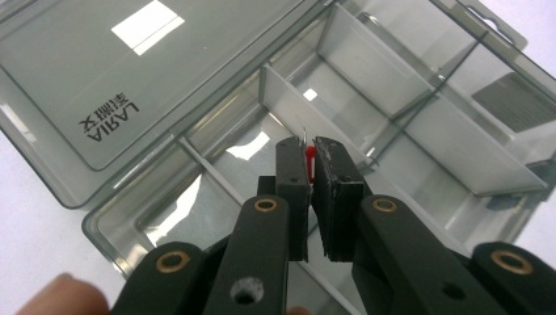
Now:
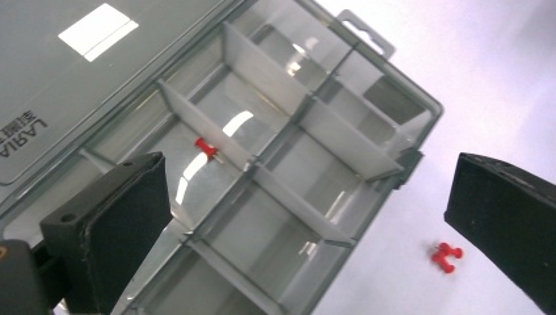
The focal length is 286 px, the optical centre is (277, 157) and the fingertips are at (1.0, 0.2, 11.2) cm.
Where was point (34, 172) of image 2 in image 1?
[130, 159]
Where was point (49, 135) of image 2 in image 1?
[141, 121]
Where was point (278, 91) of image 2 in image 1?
[381, 85]
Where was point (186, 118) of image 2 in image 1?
[279, 110]
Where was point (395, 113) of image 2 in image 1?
[514, 118]
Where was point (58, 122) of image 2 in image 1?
[149, 107]
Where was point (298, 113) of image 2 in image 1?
[402, 111]
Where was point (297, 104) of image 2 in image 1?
[407, 101]
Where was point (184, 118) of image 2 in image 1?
[274, 110]
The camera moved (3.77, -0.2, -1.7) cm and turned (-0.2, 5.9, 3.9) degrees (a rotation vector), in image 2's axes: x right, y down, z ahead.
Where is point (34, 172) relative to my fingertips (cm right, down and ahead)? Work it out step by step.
In image 1: (130, 159)
Lens distortion: small
Without the rotation = (130, 159) rotated by (0.2, -5.9, -3.9) degrees = (91, 170)
Parallax in x = 91 − 34 = 57 px
Pixels from centre = 91 − 277 = -186 px
Depth = (focal length × move right − pixels from centre × move ahead) / parallax = (286 × 3.77 − (-186) × (-1.7)) / 57 = (1078.22 − 316.2) / 57 = 762.02 / 57 = 13.4 cm
Right of the camera = (x − centre x) × depth / focal length = (34 − 277) × 13.4 / 286 = -11.4 cm
Down from the camera = (y − centre y) × depth / focal length = (172 − 157) × 13.4 / 286 = 0.7 cm
Offset = (right, down, depth) − fingertips = (-11.4, 0.7, 13.4) − (1.0, 0.2, 11.2) = (-12.4, 0.5, 2.2) cm
Between the fingers? no
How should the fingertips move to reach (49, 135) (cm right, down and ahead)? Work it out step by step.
In image 1: (141, 121)
Lens distortion: small
Without the rotation = (141, 121) rotated by (0.2, -5.9, -3.9) degrees = (100, 129)
Parallax in x = 100 − 49 = 51 px
Pixels from centre = 100 − 277 = -177 px
Depth = (focal length × move right − pixels from centre × move ahead) / parallax = (286 × 3.77 − (-177) × (-1.7)) / 51 = (1078.22 − 300.9) / 51 = 777.32 / 51 = 15.2 cm
Right of the camera ≈ -12.3 cm
Down from the camera ≈ -1.2 cm
Offset = (right, down, depth) − fingertips = (-12.3, -1.2, 15.2) − (1.0, 0.2, 11.2) = (-13.3, -1.4, 4.0) cm
Between the fingers? no
